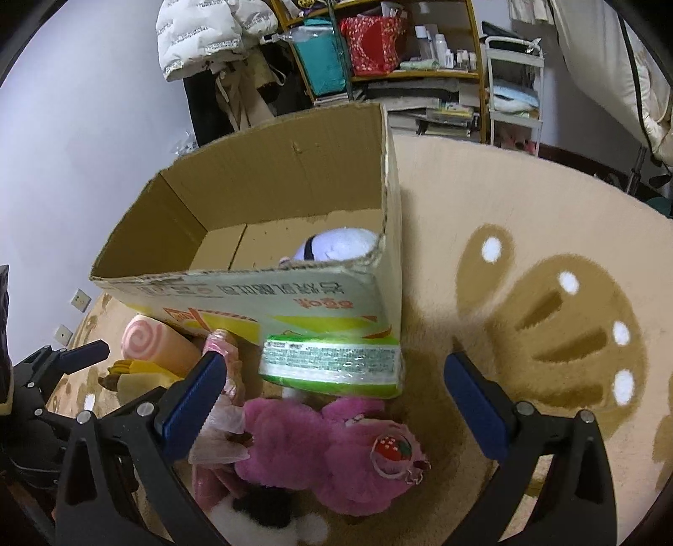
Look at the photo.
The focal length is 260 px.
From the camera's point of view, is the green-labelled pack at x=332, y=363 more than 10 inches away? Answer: No
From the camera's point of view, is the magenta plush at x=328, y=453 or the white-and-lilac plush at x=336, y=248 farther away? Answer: The white-and-lilac plush
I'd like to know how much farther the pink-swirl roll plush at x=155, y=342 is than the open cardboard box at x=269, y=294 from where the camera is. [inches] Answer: Approximately 2.6 inches
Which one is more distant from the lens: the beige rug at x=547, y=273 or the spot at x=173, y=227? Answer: The spot at x=173, y=227
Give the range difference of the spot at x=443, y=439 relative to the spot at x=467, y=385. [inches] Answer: Approximately 1.8 inches
